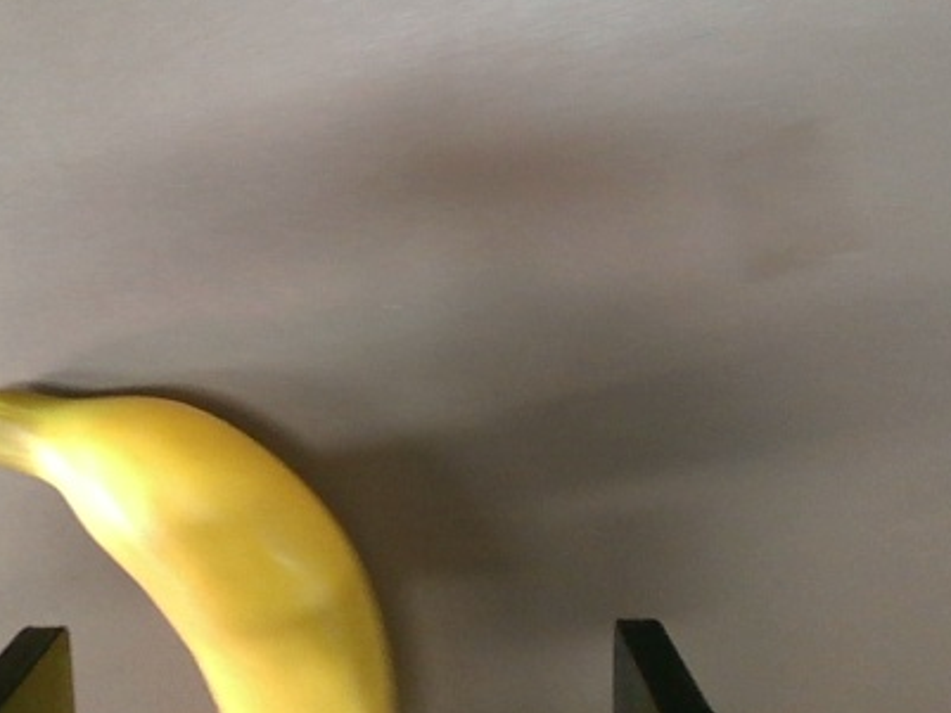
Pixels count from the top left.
Prompt: Does the end effector need a leftward or rightward shift to align with the banana at 235,619?
Response: left

Prompt: What forward advance puts the fingertips level with the banana at 235,619? [cm] Number only.
Response: 3.0

